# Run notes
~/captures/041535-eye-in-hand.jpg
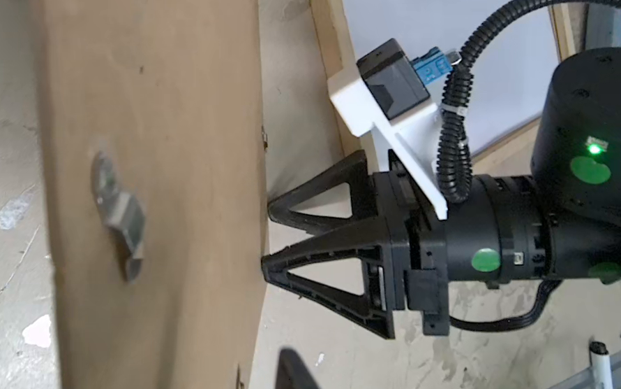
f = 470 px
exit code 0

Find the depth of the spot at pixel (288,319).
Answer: about 39.1 cm
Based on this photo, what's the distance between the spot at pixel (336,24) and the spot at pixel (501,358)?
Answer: about 38.5 cm
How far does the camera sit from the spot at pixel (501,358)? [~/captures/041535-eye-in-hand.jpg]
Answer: about 58.5 cm
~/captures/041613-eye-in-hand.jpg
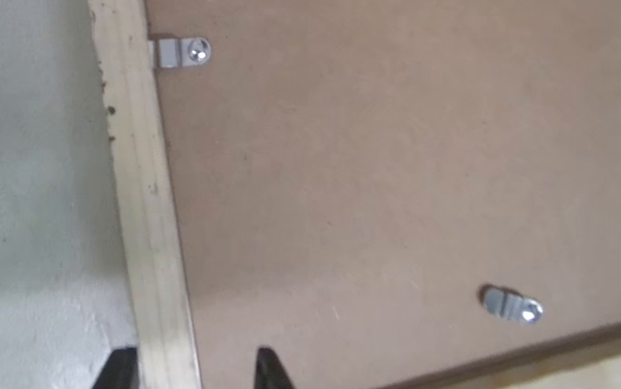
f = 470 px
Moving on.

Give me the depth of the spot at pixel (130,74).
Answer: about 12.3 cm
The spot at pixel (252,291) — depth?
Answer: about 15.8 cm
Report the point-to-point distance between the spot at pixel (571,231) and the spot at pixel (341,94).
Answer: about 9.7 cm
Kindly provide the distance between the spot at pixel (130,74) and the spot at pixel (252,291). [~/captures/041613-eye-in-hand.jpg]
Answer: about 7.5 cm
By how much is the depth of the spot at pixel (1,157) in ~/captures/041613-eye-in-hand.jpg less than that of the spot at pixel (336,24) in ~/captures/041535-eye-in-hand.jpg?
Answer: 25.1 cm
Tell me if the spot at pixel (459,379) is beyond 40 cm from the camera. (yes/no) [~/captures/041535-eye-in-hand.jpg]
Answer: yes
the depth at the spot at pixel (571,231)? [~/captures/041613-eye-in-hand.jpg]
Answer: about 19.7 cm
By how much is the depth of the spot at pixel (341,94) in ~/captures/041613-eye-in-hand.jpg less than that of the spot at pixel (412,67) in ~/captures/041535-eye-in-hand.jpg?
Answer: 11.1 cm
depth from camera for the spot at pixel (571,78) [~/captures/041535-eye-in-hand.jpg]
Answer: about 26.9 cm
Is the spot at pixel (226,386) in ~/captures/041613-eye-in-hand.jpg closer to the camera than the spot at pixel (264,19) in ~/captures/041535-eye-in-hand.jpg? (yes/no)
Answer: yes
